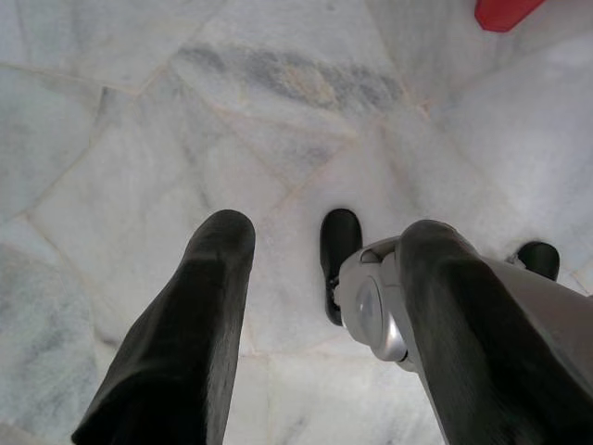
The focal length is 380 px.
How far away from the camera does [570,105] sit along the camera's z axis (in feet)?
2.01

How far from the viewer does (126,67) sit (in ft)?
2.16

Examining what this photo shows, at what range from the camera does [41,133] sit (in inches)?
26.62

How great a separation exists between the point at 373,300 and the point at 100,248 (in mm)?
570

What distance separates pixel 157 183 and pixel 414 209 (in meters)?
0.45

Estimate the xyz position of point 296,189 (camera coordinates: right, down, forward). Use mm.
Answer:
(-5, -59, 649)

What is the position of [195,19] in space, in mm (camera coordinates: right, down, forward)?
(-178, -351, 643)

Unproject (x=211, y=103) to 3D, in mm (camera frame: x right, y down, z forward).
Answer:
(-151, -208, 649)

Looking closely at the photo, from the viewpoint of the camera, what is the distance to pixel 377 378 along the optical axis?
66.1cm

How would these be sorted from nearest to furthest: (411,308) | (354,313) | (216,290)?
(216,290) → (411,308) → (354,313)

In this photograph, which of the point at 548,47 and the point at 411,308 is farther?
the point at 548,47

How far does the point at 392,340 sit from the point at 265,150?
45.0cm

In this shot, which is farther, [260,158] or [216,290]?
[260,158]

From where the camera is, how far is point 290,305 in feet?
2.17

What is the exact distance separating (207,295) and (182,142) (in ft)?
2.10

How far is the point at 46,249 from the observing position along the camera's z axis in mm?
688

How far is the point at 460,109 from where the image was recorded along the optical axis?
62.4cm

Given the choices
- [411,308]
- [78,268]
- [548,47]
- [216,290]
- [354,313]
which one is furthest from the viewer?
[78,268]

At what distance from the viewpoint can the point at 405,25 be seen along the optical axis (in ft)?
2.03

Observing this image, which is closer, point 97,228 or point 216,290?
point 216,290

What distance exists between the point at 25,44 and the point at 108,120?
204 mm

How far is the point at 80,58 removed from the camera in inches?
26.10

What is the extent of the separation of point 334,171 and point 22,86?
57.8cm
